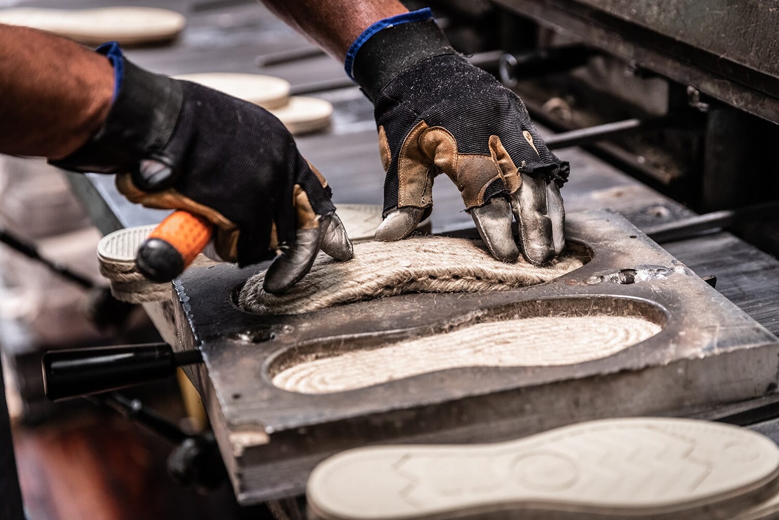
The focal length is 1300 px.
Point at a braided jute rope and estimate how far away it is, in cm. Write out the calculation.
Location: (400, 273)
Endpoints: (241, 292), (579, 259)
Size in pixels = √((579 − 241)² + (292 − 259)²) = 340 px
Actual size ≈ 24.3 cm
Distance from the camera = focal length × actual size ÷ size in pixels = 1300 × 24.3 ÷ 340 = 92.9 cm
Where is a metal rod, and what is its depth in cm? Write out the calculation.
Location: (609, 132)
Endpoints: (547, 143), (679, 118)
Size in pixels = √((679 − 547)² + (143 − 118)²) = 134 px
Actual size ≈ 12.5 cm
Distance from the camera = focal length × actual size ÷ size in pixels = 1300 × 12.5 ÷ 134 = 121.3 cm
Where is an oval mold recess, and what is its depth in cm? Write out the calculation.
Location: (473, 342)
Endpoints: (267, 373), (666, 314)
Size in pixels = √((666 − 267)² + (373 − 314)²) = 403 px
Actual size ≈ 26.8 cm
Distance from the camera = focal length × actual size ÷ size in pixels = 1300 × 26.8 ÷ 403 = 86.5 cm
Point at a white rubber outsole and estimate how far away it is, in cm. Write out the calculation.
Location: (245, 87)
Endpoints: (174, 76), (289, 96)
Size in pixels = √((289 − 174)² + (96 − 76)²) = 117 px
Actual size ≈ 13.1 cm
Distance from the camera = focal length × actual size ÷ size in pixels = 1300 × 13.1 ÷ 117 = 145.6 cm
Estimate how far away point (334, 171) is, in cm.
130.3
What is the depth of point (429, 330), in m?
0.88
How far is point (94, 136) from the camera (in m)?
0.82
